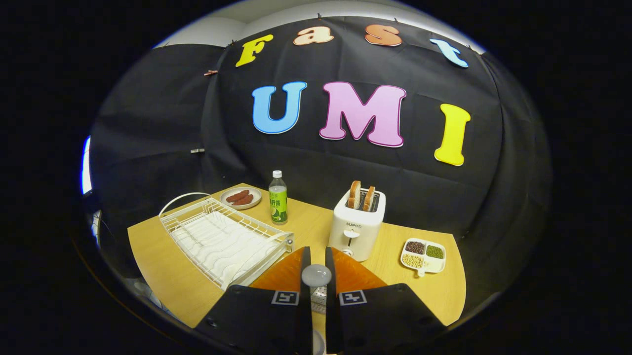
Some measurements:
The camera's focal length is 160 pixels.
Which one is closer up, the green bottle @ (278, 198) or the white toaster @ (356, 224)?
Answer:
The white toaster.
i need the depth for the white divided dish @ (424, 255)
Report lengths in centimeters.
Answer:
~36.1 cm.
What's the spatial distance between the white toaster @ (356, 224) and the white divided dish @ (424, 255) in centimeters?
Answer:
~27.0 cm.
